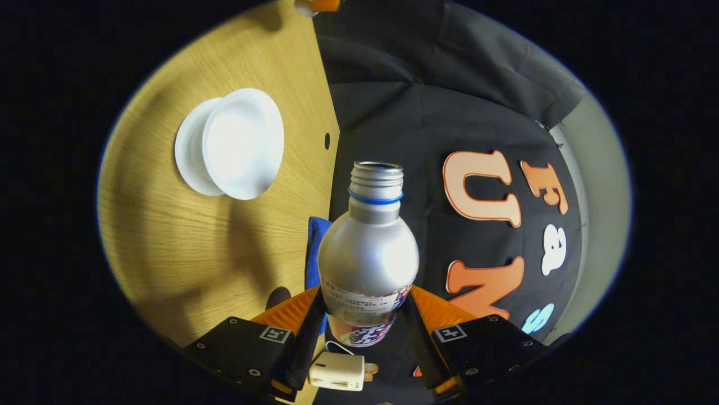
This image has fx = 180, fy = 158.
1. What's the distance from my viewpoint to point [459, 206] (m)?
That's 0.469 m.
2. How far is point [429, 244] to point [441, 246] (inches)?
I'd say 1.3 in.
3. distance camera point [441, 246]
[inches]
Close to 17.9 in.
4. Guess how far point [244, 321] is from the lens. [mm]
The depth is 61 mm.
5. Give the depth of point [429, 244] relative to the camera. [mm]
About 462 mm.
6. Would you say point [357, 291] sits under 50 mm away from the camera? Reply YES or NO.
NO
